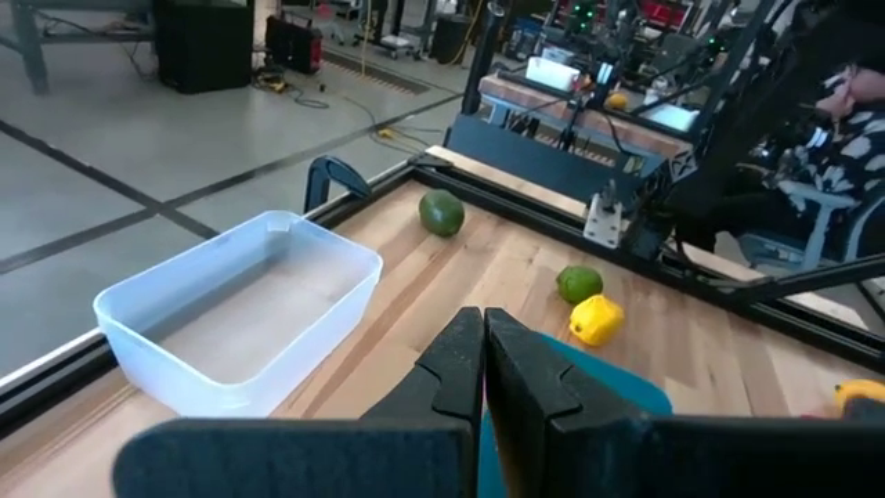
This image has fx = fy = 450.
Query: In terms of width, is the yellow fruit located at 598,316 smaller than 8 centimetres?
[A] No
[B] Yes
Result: [B]
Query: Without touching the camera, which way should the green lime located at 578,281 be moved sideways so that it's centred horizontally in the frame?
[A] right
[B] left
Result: [B]
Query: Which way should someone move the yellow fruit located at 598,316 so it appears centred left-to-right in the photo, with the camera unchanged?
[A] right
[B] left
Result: [B]
